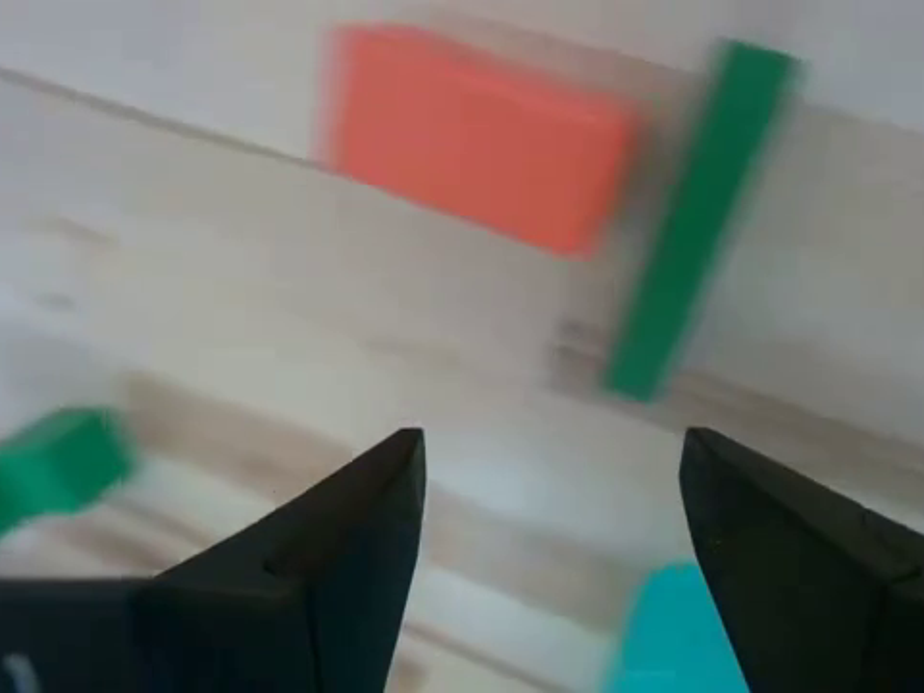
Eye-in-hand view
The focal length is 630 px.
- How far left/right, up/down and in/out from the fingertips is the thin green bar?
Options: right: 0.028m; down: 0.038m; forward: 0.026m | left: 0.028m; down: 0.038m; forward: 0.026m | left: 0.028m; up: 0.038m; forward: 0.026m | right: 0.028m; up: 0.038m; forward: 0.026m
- right: 0.028m; up: 0.038m; forward: 0.026m
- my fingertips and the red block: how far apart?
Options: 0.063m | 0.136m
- 0.063m
